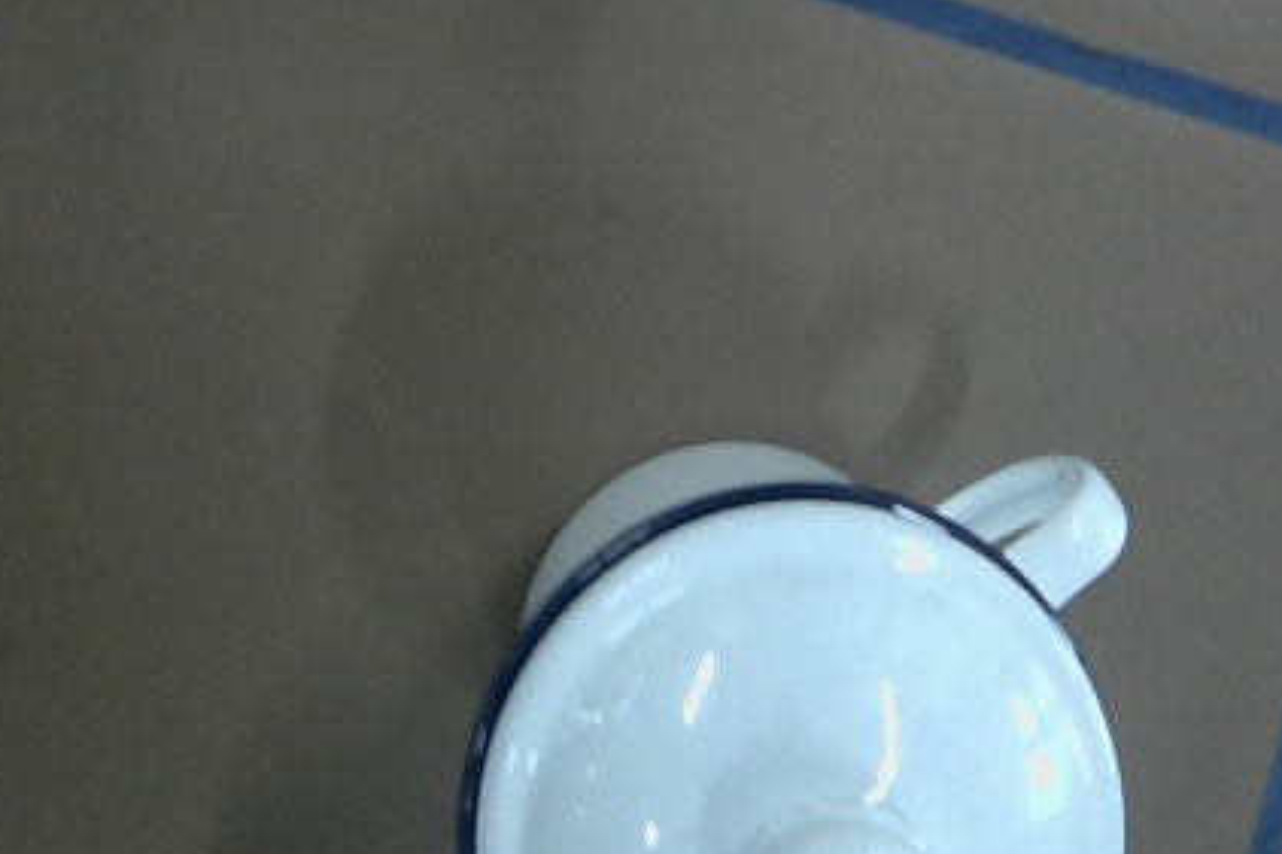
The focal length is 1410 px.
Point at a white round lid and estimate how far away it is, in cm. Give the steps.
Position in the image: (800, 715)
Edge pixels: (487, 714), (1101, 714)
Size in pixels = 1101 - 487 = 614 px
Real size ≈ 9.9 cm
Depth = focal length * real size / size in pixels = 1410 * 9.9 / 614 = 22.7 cm
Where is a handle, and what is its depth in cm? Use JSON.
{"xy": [1049, 509], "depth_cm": 27.4}
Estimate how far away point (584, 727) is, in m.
0.222
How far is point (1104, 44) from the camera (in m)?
0.340
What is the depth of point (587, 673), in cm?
22.2
